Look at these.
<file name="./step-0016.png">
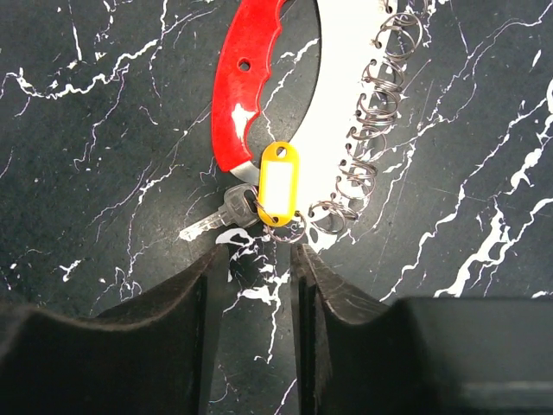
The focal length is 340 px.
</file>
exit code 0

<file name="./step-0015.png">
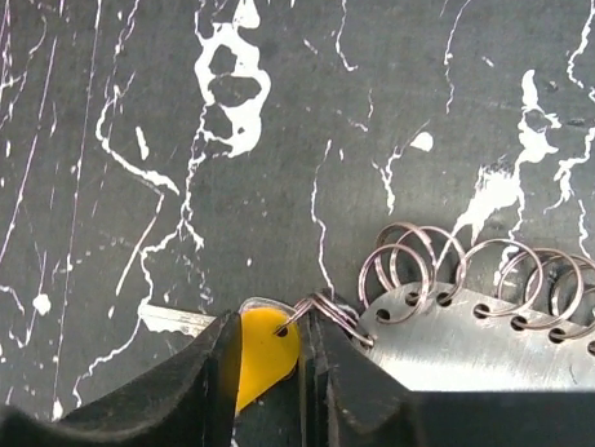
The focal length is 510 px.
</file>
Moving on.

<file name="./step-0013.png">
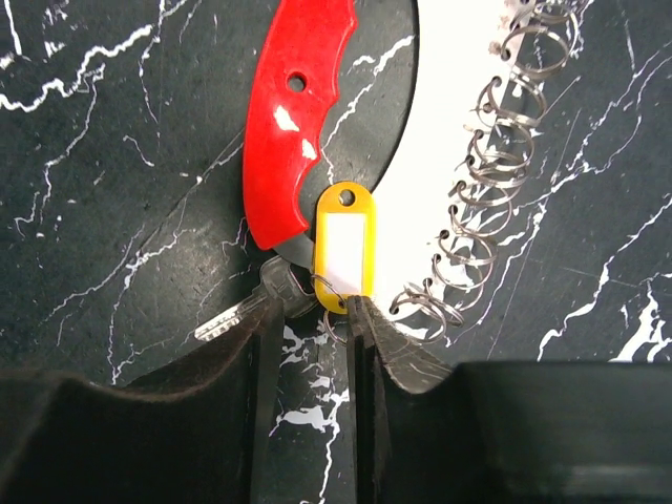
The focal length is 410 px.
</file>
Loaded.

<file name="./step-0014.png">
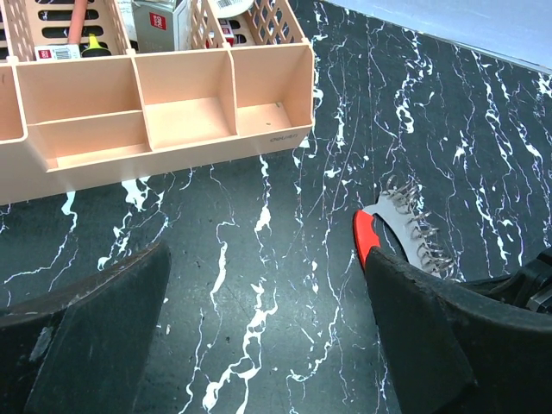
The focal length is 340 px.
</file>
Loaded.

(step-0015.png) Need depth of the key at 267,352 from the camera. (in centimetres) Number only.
14.9
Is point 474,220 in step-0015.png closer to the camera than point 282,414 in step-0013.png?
Yes
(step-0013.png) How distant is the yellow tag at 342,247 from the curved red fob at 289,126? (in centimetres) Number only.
4.6
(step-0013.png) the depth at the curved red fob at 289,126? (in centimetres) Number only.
14.0
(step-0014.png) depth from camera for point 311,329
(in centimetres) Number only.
31.1
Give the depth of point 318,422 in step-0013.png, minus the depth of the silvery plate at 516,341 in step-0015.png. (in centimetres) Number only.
3.6
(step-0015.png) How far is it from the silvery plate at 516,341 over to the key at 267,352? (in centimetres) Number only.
7.1
